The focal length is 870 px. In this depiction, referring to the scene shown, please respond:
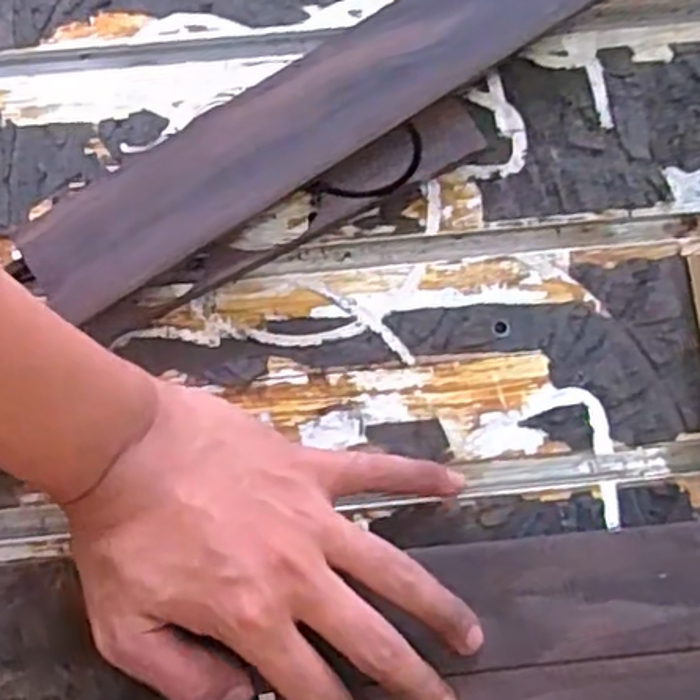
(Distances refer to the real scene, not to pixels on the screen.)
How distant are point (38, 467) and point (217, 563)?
7.1 centimetres

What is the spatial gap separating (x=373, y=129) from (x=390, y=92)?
19 millimetres

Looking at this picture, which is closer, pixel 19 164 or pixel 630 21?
pixel 19 164

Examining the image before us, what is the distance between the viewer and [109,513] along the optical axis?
31.0cm

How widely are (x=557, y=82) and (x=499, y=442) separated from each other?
0.16 meters

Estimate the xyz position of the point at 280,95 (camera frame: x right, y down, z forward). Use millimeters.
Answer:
(-30, -107, 360)

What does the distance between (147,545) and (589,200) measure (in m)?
0.24

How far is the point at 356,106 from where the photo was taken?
0.37 metres

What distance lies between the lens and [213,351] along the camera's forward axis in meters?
0.37

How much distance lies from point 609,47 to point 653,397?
0.519ft

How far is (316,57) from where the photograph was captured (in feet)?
1.21

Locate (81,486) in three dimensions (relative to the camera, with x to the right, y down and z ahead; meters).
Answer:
(-0.096, 0.048, 0.304)

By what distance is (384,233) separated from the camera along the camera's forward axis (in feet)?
1.27

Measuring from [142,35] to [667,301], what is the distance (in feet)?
0.85

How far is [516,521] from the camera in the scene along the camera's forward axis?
37.7 centimetres

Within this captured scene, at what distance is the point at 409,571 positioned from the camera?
33.2cm

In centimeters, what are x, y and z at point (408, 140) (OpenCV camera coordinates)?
(2.4, -9.0, 37.6)

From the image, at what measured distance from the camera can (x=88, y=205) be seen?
345 mm

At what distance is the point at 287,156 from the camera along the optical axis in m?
0.36

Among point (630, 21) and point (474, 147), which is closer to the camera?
point (474, 147)
